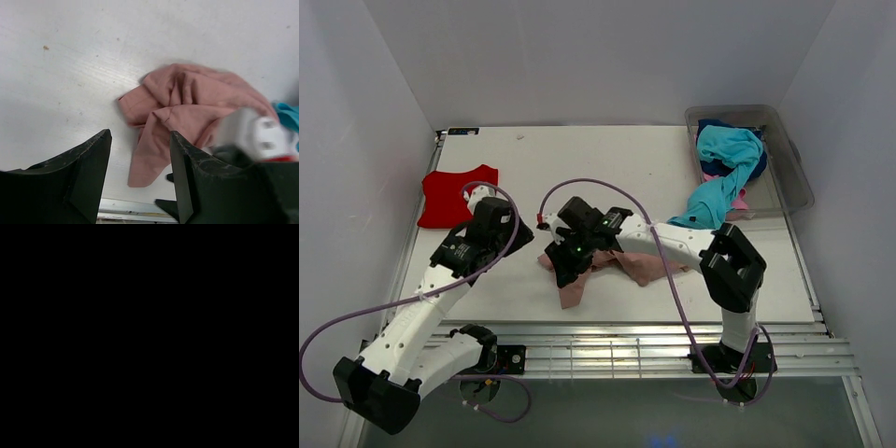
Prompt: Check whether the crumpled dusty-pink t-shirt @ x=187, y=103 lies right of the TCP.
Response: yes

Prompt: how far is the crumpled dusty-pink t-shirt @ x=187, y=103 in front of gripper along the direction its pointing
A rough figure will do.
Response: 13 cm

